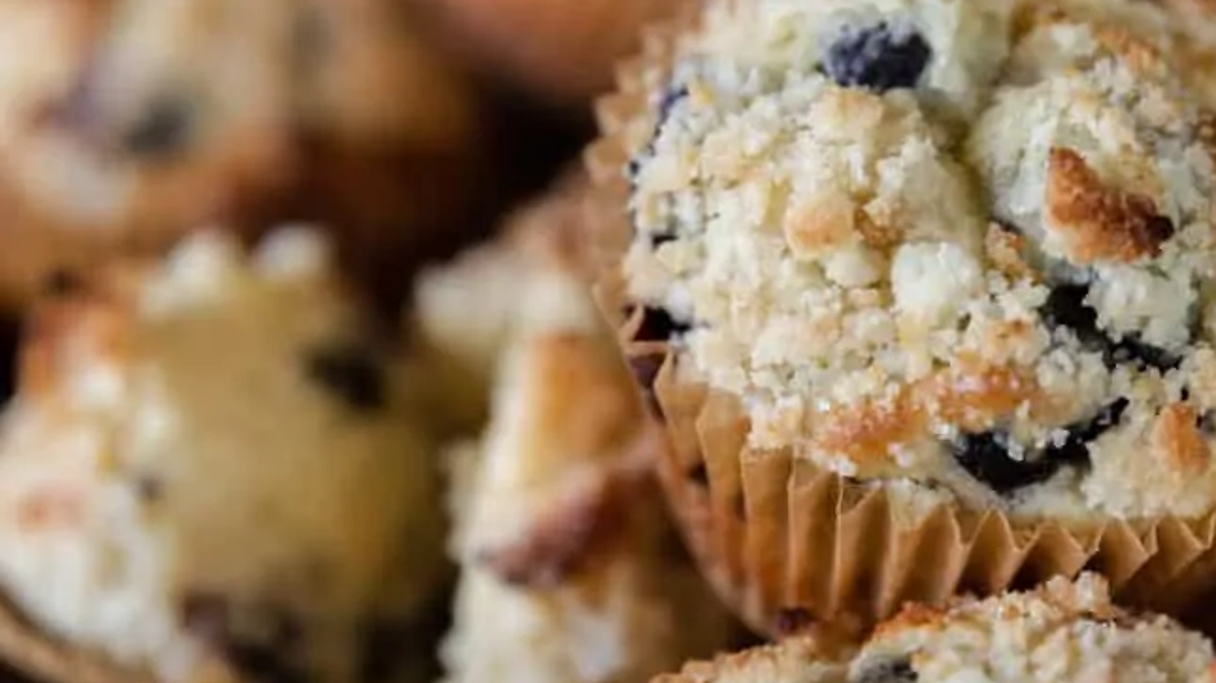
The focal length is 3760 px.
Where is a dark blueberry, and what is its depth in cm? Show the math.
Location: (1032, 463)
Endpoints: (962, 468), (1124, 416)
Apparent size = √((1124 - 962)² + (468 - 416)²) = 170 px
Actual size ≈ 1.5 cm
Distance = focal length · actual size / apparent size = 3760 · 1.5 / 170 = 33.2 cm
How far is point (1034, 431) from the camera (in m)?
0.34
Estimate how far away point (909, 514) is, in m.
0.34
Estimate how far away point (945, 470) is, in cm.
34.0
